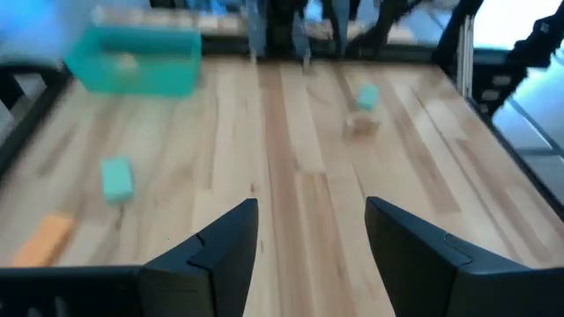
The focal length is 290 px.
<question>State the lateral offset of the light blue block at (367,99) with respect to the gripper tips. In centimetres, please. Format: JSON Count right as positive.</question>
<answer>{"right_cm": 13.4}</answer>
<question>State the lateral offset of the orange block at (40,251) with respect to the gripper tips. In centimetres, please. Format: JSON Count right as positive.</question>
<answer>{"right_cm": -24.2}</answer>
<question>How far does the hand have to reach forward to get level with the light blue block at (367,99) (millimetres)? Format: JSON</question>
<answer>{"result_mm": 417}</answer>
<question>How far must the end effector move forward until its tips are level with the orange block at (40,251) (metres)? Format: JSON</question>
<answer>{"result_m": 0.124}</answer>
